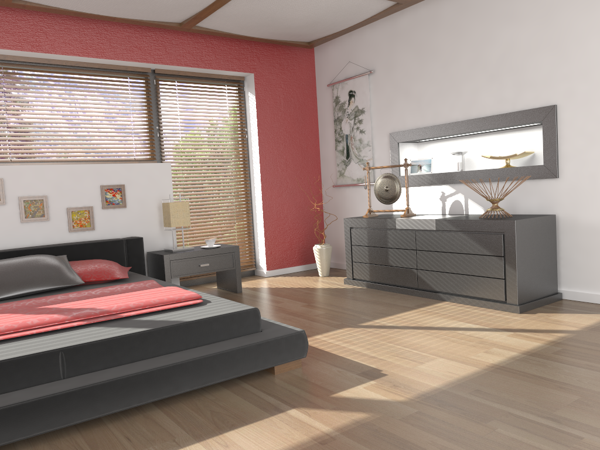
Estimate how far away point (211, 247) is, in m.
4.613
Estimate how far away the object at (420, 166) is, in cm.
480.3
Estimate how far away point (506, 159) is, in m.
4.048
